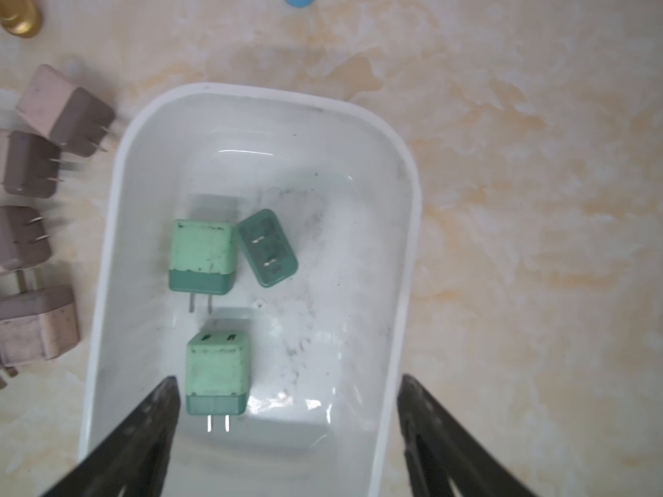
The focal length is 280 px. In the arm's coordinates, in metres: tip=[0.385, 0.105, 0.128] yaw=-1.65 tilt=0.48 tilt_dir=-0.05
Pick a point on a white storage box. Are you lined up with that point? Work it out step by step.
White storage box: at (105, 258)
Where the gripper would land: (294, 317)
Gap right in the picture ≈ -0.104 m
Gap up in the picture ≈ 0.043 m
Picture right, in the arm's axes = (cos(yaw), sin(yaw)) = (cos(-1.65), sin(-1.65)) = (-0.079, -0.997)
Picture up, in the arm's axes = (-sin(yaw), cos(yaw)) = (0.997, -0.079)
Move = gap right · picture right + gap up · picture up = -0.104 · (-0.079, -0.997) + 0.043 · (0.997, -0.079) = (0.051, 0.100) m
New position = tip + move = (0.385, 0.105) + (0.051, 0.100) = (0.436, 0.205) m
Length of the move = √(0.051² + 0.100²) = 0.112 m
Lined up (within 0.02 m)? 0.112 ≥ 0.02, so no
